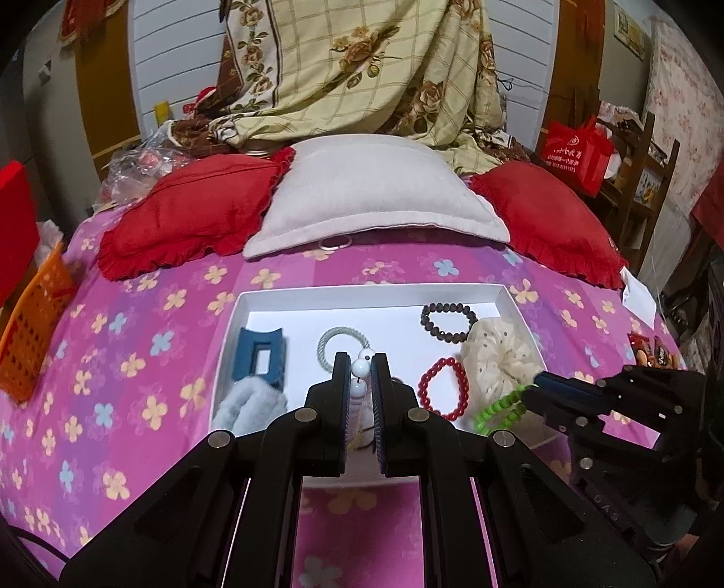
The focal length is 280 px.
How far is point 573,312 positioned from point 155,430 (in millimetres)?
589

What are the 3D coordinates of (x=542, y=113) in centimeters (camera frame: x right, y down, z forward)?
(85.6, -84.6, 87.0)

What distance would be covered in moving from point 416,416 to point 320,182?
389 mm

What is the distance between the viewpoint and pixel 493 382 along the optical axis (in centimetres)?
23.9

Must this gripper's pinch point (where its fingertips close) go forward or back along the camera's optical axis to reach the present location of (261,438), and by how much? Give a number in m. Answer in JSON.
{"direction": "back", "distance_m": 0.058}

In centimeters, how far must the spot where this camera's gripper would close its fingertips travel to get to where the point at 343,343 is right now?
17.7

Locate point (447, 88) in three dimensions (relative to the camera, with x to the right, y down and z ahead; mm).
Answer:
(303, -702, 715)

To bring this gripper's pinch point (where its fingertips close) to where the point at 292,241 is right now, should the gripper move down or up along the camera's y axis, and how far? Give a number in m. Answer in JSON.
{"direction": "up", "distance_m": 0.114}

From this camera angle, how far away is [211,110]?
0.676m

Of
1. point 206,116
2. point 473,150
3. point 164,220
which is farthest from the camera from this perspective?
point 473,150

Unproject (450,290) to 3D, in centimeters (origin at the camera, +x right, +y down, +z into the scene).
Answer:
(11.6, -0.7, 33.6)

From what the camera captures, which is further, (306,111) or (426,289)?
(306,111)

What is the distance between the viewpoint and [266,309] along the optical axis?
12.99 inches

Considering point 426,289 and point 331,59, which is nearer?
point 426,289

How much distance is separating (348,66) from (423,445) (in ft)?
3.097

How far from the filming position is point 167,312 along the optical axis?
325 millimetres

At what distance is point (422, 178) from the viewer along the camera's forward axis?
403 millimetres

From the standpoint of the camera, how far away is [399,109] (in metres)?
0.759

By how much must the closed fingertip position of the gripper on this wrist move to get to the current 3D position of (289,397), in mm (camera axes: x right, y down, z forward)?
(-68, 66, 129)

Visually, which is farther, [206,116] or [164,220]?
[206,116]

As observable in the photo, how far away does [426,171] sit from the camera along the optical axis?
0.414 m

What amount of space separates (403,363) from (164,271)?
39.6cm

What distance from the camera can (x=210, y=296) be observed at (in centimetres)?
34.9

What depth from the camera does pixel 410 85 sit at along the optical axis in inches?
27.45

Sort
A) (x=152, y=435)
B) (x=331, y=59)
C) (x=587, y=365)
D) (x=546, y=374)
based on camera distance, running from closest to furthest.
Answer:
1. (x=546, y=374)
2. (x=152, y=435)
3. (x=587, y=365)
4. (x=331, y=59)

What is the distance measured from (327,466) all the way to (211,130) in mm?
918

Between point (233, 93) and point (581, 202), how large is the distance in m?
1.032
